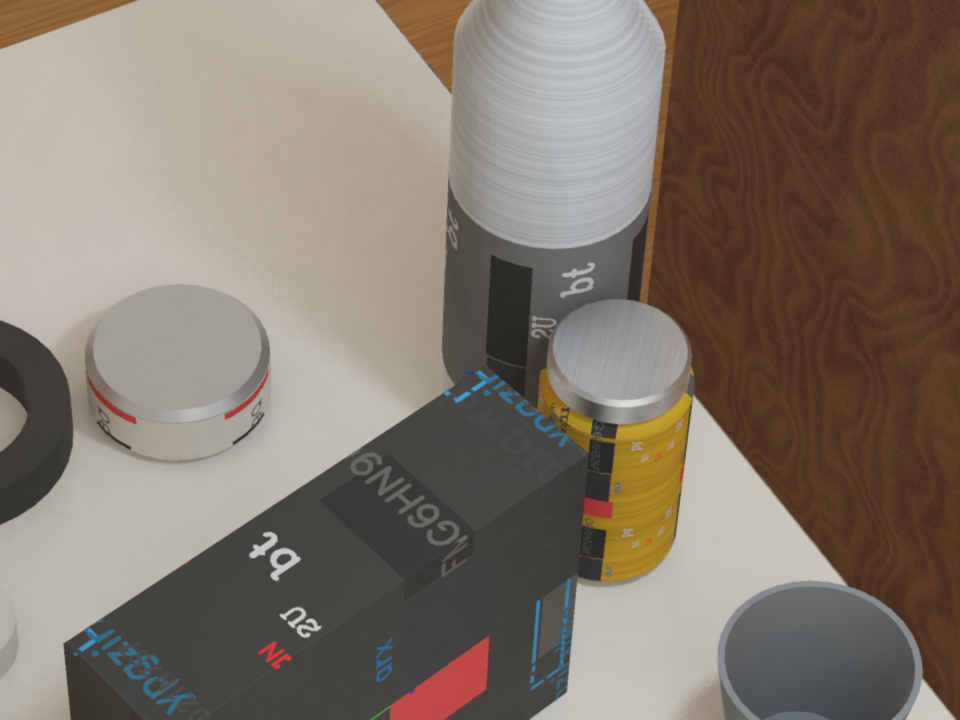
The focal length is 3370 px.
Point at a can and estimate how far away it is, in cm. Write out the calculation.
Pixel: (178, 372)
Edge pixels: (86, 372), (270, 372)
Apparent size = 270 - 86 = 184 px
Real size ≈ 8.4 cm
Depth = focal length * real size / apparent size = 3370 * 8.4 / 184 = 153.8 cm
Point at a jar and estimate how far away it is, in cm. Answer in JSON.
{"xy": [624, 426], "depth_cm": 142.7}
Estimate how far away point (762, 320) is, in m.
2.063
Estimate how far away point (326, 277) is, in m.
1.625
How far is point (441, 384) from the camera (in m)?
1.557
